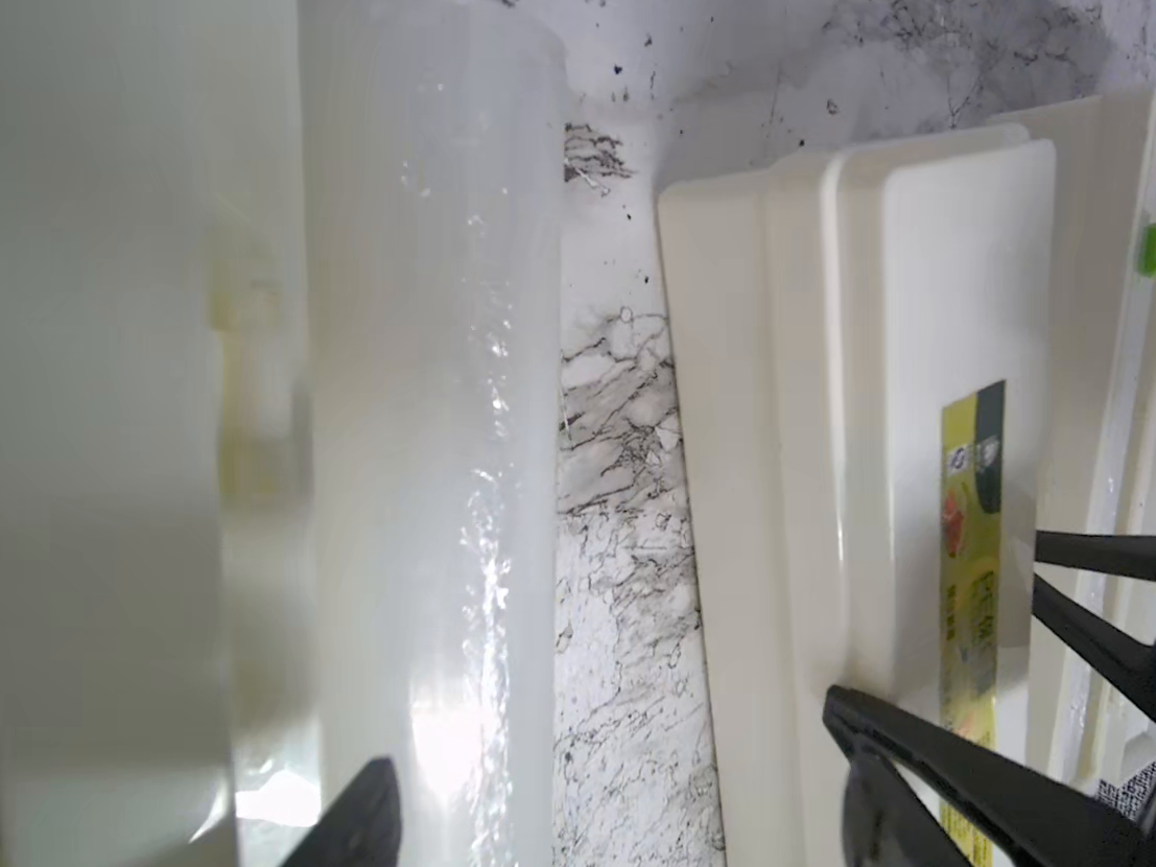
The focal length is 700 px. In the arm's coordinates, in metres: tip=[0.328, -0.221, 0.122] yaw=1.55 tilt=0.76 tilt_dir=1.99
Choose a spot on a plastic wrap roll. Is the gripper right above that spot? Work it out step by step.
Plastic wrap roll: at (428, 73)
Where the gripper would land: (443, 653)
Error right in the image ≈ 0.004 m
Error up in the image ≈ 0.096 m
Image right, in the arm's axes = (cos(yaw), sin(yaw)) = (cos(1.55), sin(1.55)) = (0.021, 1.000)
Image up, in the arm's axes = (-sin(yaw), cos(yaw)) = (-1.000, 0.021)
Move = error right * image right + error up * image up = 0.004 * (0.021, 1.000) + 0.096 * (-1.000, 0.021) = (-0.096, 0.006) m
Goal = tip + move = (0.328, -0.221) + (-0.096, 0.006) = (0.232, -0.215) m
Length of the move = sqrt((-0.096)^2 + 0.006^2) = 0.096 m
Lined up (within 0.02 m)? 0.096 >= 0.02, so no
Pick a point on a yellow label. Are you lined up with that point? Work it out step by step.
Yellow label: at (971, 421)
Where the gripper would land: (443, 653)
Error right in the image ≈ 0.138 m
Error up in the image ≈ 0.027 m
Image right, in the arm's axes = (cos(yaw), sin(yaw)) = (cos(1.55), sin(1.55)) = (0.021, 1.000)
Image up, in the arm's axes = (-sin(yaw), cos(yaw)) = (-1.000, 0.021)
Move = error right * image right + error up * image up = 0.138 * (0.021, 1.000) + 0.027 * (-1.000, 0.021) = (-0.024, 0.139) m
Goal = tip + move = (0.328, -0.221) + (-0.024, 0.139) = (0.304, -0.082) m
Length of the move = sqrt((-0.024)^2 + 0.139^2) = 0.141 m
Lined up (within 0.02 m)? 0.141 >= 0.02, so no
